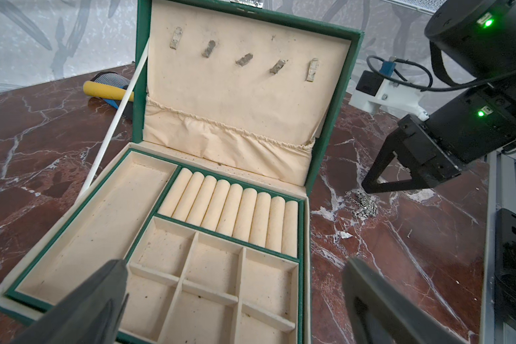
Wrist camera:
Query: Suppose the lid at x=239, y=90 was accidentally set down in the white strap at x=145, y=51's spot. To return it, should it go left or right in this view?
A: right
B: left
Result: A
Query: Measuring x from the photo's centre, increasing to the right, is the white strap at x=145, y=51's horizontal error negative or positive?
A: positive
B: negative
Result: B
